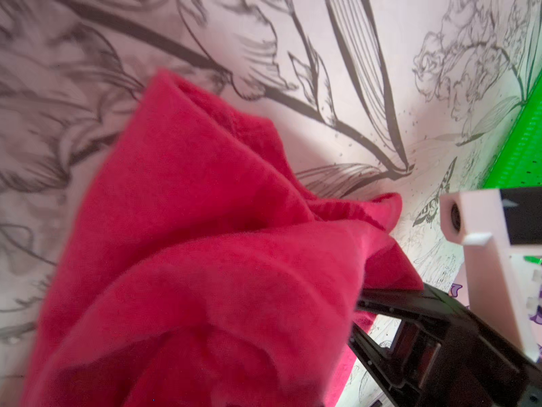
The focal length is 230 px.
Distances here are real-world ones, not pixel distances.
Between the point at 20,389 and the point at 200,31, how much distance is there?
137 millimetres

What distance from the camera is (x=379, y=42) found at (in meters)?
0.123

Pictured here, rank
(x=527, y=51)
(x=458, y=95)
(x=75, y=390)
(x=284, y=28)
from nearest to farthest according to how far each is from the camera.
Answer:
(x=75, y=390)
(x=284, y=28)
(x=458, y=95)
(x=527, y=51)

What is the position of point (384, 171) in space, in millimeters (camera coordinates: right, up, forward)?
(88, 24, 174)

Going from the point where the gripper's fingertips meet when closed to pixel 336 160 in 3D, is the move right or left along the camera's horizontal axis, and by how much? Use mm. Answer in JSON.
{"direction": "right", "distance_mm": 37}

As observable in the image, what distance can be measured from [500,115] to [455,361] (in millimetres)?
312

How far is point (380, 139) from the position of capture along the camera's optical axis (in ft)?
0.510

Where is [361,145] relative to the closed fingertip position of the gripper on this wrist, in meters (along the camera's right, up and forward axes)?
(0.056, 0.084, 0.051)

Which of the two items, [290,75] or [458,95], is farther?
[458,95]

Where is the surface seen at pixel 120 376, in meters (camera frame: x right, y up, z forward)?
(-0.047, -0.050, 0.073)

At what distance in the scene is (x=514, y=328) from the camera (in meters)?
0.112

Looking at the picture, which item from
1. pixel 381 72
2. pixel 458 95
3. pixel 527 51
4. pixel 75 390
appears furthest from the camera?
pixel 527 51

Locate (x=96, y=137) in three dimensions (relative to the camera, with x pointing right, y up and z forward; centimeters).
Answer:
(-5.4, 1.9, 7.2)

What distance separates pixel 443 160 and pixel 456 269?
37.0 cm

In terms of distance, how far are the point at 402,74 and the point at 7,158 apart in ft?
0.617

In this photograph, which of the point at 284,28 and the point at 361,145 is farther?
the point at 361,145

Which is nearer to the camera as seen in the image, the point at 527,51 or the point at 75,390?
the point at 75,390

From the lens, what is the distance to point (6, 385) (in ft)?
0.279

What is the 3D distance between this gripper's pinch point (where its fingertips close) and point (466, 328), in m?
0.109

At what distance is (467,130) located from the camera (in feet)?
0.787

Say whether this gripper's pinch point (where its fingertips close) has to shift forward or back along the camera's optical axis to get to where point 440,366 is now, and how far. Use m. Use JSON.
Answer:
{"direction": "back", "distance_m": 0.030}

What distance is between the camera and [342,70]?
116 mm

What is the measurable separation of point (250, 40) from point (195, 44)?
0.070 feet

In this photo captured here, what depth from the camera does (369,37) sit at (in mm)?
117

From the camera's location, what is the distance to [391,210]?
16.3cm

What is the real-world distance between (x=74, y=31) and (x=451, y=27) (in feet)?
0.708

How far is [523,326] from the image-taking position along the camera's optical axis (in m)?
0.109
